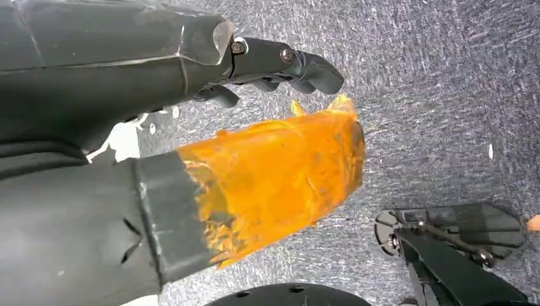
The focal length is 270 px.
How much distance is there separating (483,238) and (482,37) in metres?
0.319

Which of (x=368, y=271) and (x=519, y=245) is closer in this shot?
(x=519, y=245)

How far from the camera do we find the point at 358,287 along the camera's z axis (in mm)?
598

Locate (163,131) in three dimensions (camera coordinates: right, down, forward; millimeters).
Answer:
(-423, -90, 1040)

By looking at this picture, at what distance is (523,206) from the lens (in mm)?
411

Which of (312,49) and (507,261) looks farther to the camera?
(312,49)

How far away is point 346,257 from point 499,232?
0.292 metres

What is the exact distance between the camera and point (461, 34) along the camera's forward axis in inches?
17.52

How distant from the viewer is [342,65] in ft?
1.912

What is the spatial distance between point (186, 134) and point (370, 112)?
63.7 cm

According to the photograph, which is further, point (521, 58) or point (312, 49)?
point (312, 49)

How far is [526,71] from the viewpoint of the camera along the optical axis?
39.9cm

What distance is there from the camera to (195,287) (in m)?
0.981

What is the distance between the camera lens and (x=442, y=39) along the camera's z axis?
1.521 ft

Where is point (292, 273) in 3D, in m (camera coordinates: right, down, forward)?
(0.046, 0.310, 0.706)

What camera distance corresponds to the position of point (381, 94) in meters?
0.535

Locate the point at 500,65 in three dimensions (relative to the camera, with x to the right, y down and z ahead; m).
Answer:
(0.349, -0.138, 0.417)

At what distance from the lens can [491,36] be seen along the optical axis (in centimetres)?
42.2

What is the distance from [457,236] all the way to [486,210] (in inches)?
2.36

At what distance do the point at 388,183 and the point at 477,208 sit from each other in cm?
14.8

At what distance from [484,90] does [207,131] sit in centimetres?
71.0
